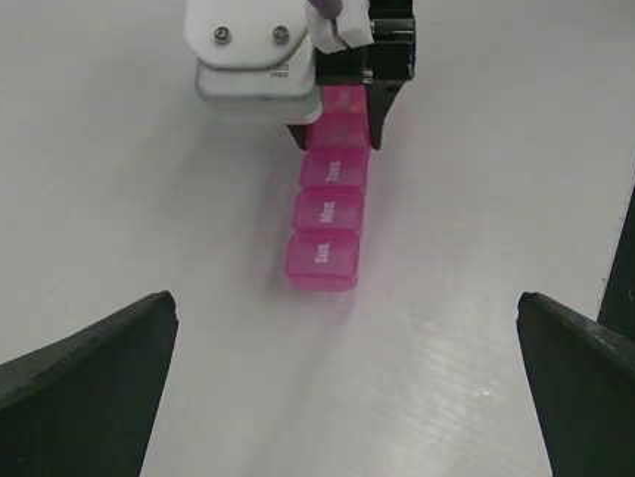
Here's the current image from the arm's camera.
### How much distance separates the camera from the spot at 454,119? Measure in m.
That's 0.388 m.

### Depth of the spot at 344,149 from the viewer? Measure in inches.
Around 13.5 in.

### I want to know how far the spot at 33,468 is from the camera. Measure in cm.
Roughly 8.7 cm.

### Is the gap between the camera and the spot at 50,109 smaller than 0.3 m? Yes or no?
no

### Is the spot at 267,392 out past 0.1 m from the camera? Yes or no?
yes

